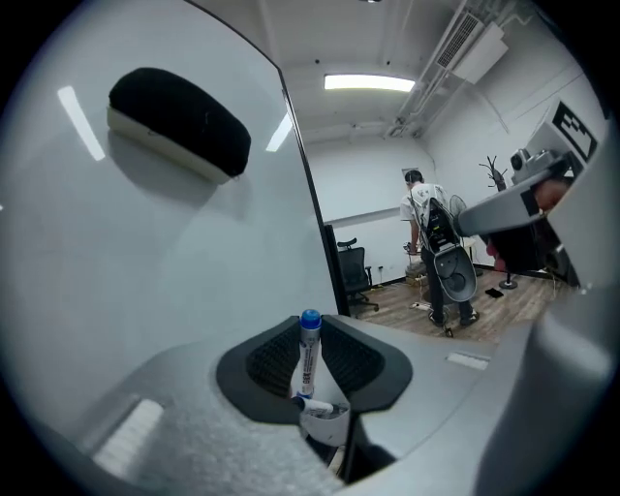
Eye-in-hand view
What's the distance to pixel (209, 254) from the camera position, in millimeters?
about 99 millimeters
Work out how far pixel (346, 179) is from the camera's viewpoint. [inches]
about 99.9 inches
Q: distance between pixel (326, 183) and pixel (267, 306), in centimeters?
about 272.9 centimeters
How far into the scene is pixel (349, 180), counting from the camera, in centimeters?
about 253.5 centimeters
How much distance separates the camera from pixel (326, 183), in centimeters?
about 255.3 centimeters
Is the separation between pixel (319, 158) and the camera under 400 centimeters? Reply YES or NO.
YES
